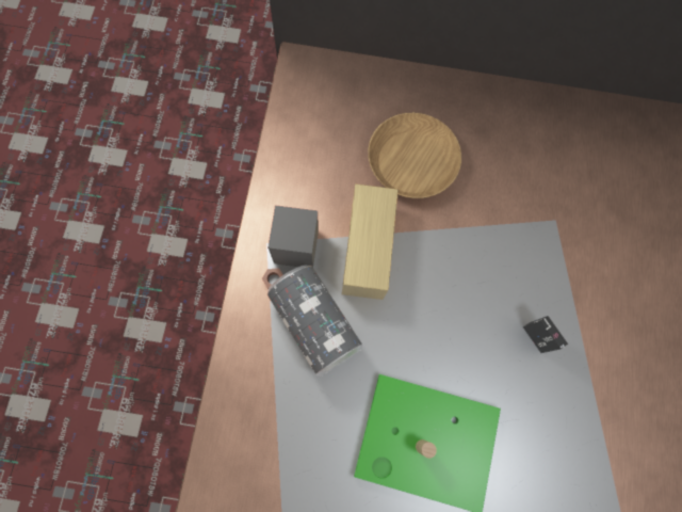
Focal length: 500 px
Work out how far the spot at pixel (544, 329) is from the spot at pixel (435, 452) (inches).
approx. 7.7 inches
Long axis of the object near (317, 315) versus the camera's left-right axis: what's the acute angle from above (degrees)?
approx. 57 deg
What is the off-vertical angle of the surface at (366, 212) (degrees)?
approx. 90 deg
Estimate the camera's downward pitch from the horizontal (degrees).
approx. 74 deg
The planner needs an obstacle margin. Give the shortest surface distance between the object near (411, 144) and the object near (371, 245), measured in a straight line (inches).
approx. 0.4 inches
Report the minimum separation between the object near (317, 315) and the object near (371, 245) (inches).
approx. 0.6 inches
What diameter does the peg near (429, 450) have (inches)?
approx. 0.7 inches
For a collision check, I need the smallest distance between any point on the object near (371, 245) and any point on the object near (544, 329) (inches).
approx. 7.2 inches
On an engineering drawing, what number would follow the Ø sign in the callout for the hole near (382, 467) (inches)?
approx. 0.9 inches
